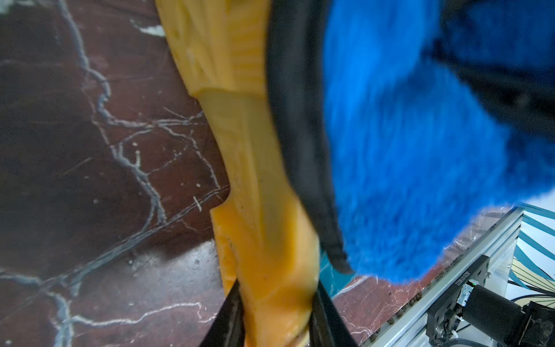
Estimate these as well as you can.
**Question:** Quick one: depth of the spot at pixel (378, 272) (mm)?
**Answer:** 77

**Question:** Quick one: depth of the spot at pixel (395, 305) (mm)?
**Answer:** 252

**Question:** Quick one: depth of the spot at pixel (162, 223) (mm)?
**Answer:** 103

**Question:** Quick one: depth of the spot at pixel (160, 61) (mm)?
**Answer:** 90

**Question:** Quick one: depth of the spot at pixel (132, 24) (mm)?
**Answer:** 83

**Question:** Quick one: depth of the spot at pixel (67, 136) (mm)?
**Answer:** 80

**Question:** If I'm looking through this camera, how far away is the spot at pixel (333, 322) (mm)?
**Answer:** 65

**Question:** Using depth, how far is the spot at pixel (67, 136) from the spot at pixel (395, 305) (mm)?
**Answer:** 345

